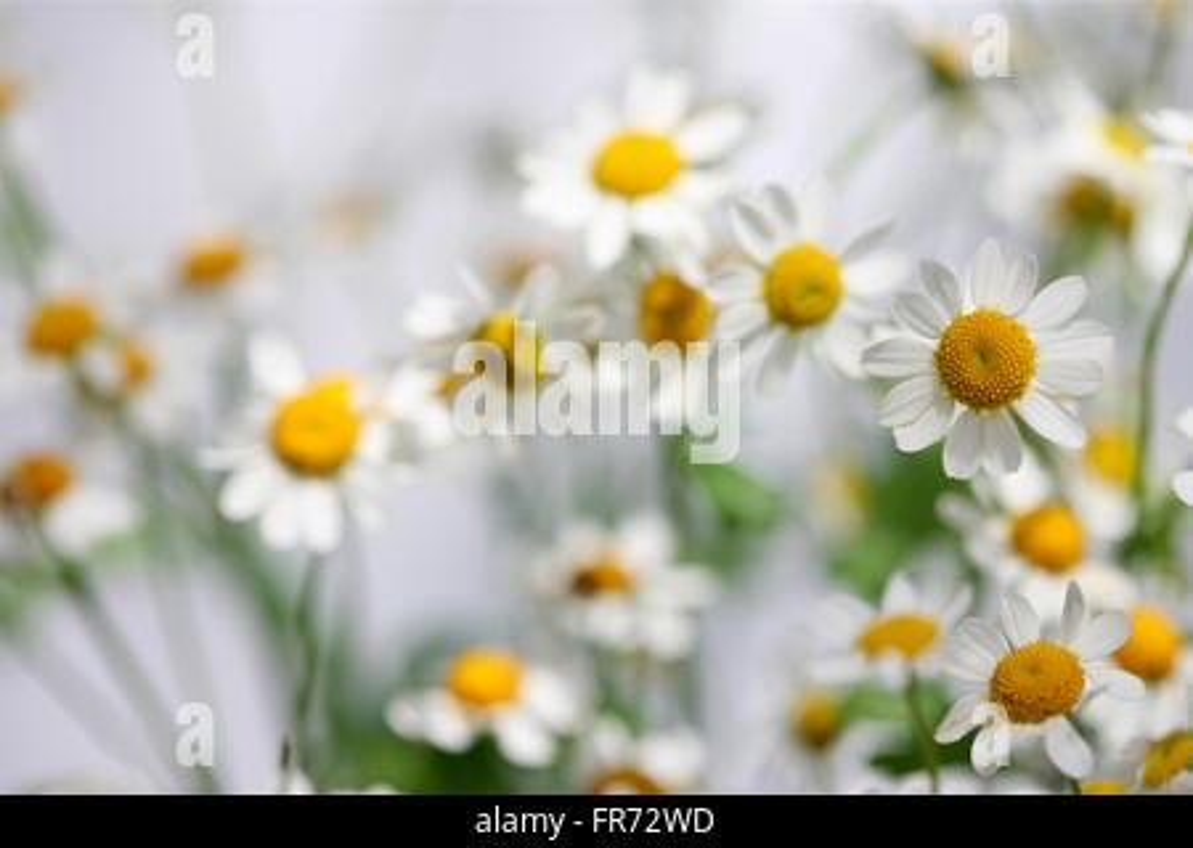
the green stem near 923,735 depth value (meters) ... 0.20
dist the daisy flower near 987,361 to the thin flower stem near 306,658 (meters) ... 0.09
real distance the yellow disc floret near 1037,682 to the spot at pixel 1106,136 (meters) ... 0.10
